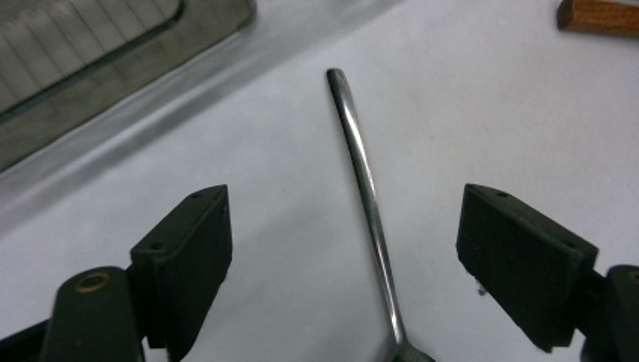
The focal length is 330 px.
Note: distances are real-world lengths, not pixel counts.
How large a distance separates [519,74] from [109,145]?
20.9 centimetres

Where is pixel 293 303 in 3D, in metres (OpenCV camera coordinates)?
(-0.012, 0.055, 0.148)

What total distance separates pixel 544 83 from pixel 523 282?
0.150 meters

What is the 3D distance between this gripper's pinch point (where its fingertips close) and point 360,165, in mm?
49

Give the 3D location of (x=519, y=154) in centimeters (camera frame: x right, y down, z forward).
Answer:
(10.5, -1.4, 17.1)

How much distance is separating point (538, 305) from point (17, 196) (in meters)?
0.190

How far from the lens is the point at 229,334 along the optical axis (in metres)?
0.143

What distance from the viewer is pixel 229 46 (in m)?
0.158

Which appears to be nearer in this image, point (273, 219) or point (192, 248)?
point (192, 248)

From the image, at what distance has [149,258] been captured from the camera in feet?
0.204

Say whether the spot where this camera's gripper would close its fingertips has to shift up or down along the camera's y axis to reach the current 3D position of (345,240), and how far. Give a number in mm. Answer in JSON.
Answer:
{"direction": "down", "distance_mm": 20}

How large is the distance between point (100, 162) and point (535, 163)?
0.213 metres

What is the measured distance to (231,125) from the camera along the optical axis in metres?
0.154

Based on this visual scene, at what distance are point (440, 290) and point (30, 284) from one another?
18.0 cm

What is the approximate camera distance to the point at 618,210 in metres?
0.174

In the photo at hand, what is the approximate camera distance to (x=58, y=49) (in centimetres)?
14.5

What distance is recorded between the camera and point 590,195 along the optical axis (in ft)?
0.567

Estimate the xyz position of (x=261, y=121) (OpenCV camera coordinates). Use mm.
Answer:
(-28, -29, 156)

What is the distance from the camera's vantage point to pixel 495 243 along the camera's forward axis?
8.2 centimetres

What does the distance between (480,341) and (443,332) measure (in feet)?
0.062

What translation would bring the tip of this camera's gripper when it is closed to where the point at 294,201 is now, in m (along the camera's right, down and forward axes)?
(-0.021, 0.002, 0.040)

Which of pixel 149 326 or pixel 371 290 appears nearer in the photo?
pixel 149 326

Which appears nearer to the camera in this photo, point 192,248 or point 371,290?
point 192,248

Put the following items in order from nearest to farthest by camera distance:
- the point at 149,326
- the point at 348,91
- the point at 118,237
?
the point at 149,326 < the point at 118,237 < the point at 348,91

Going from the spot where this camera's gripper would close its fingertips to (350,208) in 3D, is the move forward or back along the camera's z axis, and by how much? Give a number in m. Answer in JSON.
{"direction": "forward", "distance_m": 0.043}

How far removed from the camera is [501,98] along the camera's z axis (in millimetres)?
173

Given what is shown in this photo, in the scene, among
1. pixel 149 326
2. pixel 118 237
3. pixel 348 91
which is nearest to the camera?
pixel 149 326
